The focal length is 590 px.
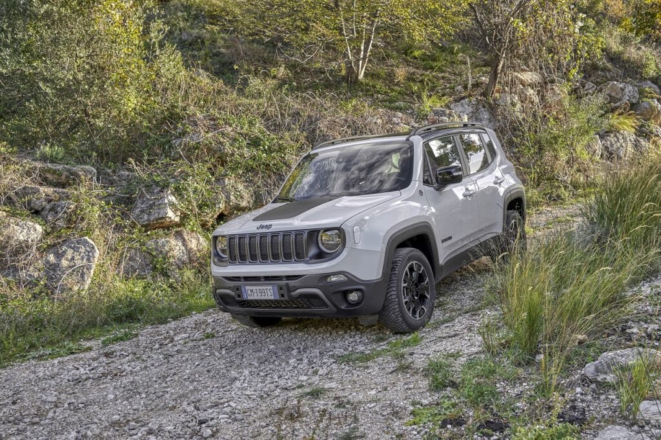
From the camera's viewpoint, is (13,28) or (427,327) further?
(13,28)

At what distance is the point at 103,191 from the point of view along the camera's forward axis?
9789 millimetres

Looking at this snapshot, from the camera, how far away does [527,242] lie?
6273mm

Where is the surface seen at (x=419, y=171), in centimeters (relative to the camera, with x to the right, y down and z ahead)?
(91, -50, 599)

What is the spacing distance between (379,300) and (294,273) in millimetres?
765

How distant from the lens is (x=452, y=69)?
18.3m

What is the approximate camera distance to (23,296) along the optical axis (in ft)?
26.4

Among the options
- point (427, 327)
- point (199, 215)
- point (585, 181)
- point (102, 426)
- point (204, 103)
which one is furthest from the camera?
point (204, 103)

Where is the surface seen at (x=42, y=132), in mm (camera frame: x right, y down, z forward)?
(-5823, -1771, 11875)

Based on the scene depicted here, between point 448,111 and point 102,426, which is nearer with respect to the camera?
point 102,426

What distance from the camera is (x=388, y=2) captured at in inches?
599

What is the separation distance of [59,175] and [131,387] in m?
6.02

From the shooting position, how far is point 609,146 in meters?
15.2

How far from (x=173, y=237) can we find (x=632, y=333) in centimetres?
717

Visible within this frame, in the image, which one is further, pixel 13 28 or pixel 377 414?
pixel 13 28

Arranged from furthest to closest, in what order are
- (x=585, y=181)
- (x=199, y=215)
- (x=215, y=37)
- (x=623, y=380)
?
1. (x=215, y=37)
2. (x=199, y=215)
3. (x=585, y=181)
4. (x=623, y=380)

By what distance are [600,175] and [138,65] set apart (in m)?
9.40

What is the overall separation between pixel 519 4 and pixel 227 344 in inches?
467

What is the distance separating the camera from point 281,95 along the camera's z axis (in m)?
13.1

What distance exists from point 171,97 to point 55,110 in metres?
2.26

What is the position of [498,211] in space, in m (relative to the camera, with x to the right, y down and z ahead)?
(2.08, -0.11, 7.25)

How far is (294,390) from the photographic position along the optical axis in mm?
4680

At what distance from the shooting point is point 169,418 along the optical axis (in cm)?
444
